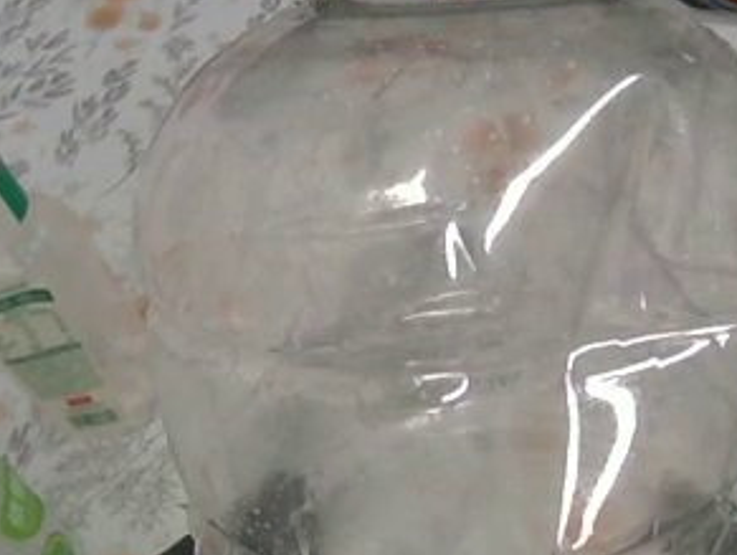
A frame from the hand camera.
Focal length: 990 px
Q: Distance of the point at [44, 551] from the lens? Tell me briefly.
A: The camera sees the point at [44, 551] at a depth of 45 cm.
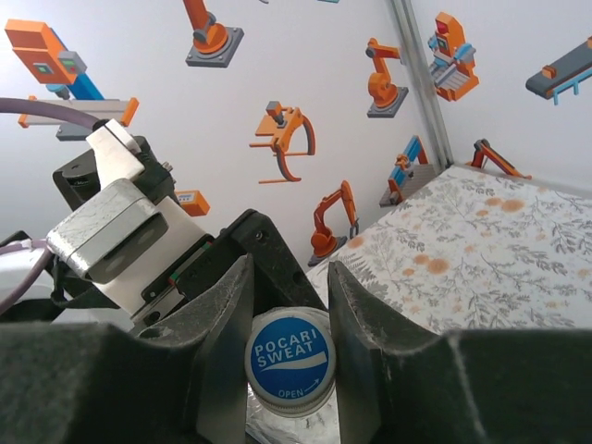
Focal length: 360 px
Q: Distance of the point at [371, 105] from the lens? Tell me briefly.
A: The camera sees the point at [371, 105] at a depth of 86 cm.
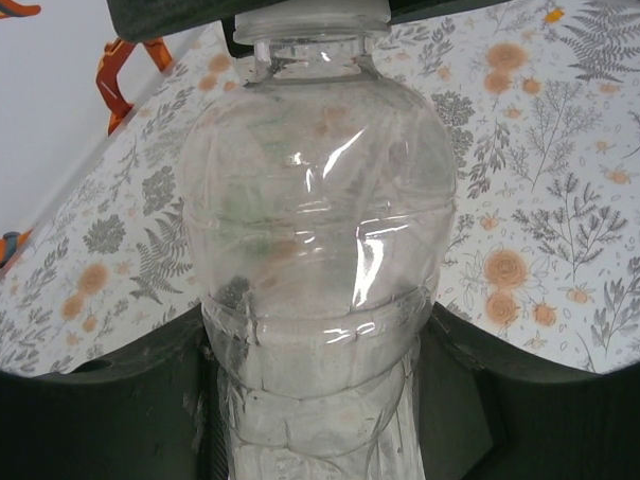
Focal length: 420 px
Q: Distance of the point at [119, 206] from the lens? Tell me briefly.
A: The camera sees the point at [119, 206] at a depth of 56 cm.
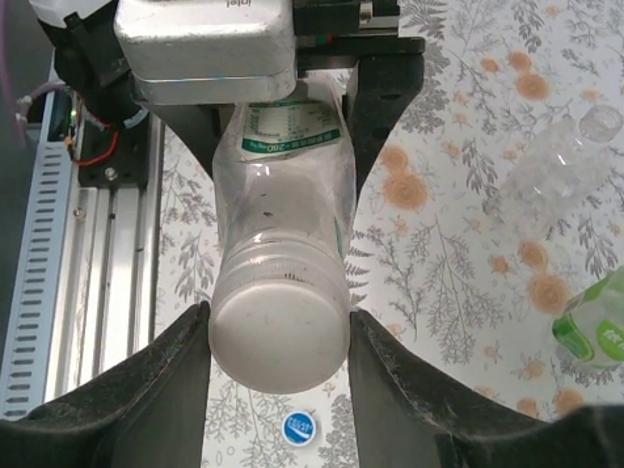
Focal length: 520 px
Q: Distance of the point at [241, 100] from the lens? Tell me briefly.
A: The camera sees the point at [241, 100] at a depth of 14 cm.
